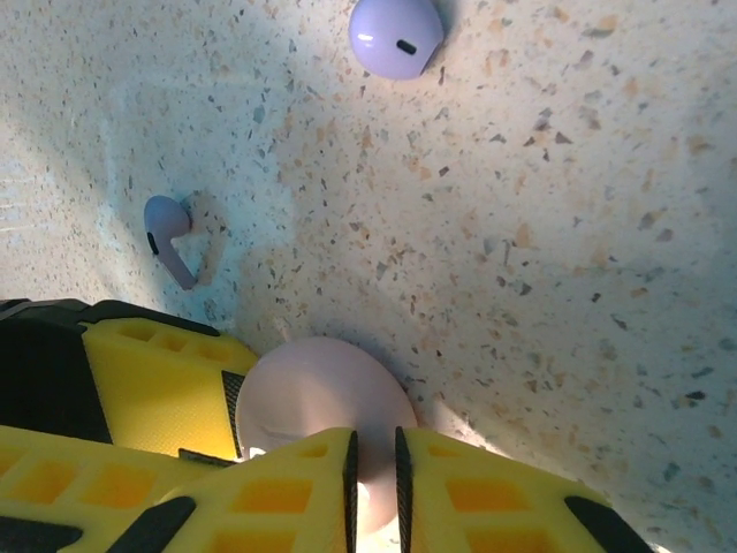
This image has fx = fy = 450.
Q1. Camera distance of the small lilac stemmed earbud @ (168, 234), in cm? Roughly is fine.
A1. Approximately 15cm

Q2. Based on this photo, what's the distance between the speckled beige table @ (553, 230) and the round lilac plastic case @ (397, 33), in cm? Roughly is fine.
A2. Approximately 4cm

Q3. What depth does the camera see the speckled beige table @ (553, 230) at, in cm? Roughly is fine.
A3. Approximately 8cm

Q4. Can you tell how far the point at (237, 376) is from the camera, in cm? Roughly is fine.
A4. Approximately 13cm

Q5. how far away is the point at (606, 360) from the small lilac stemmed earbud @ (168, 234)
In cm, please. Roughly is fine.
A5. Approximately 13cm

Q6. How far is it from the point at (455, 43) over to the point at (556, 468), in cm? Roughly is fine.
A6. Approximately 8cm

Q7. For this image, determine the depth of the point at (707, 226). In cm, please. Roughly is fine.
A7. Approximately 6cm

